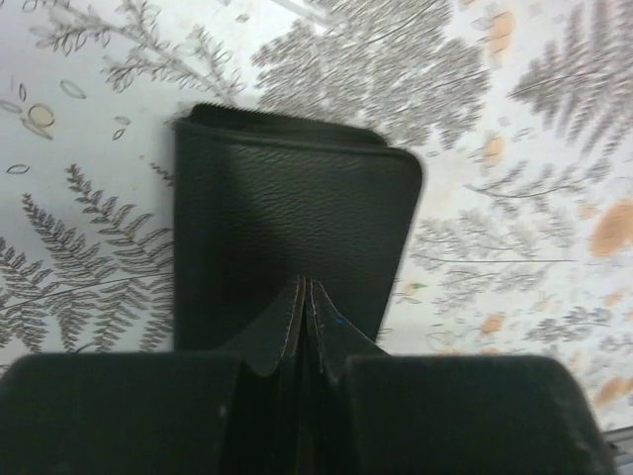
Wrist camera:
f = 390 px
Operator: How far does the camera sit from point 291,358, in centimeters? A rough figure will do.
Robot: 8
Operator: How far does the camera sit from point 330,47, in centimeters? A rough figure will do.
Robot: 16
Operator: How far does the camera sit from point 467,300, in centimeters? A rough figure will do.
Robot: 26
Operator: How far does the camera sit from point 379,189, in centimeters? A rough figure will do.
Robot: 18
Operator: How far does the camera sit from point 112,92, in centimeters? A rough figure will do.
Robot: 14
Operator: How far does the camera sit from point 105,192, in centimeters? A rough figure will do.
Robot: 15
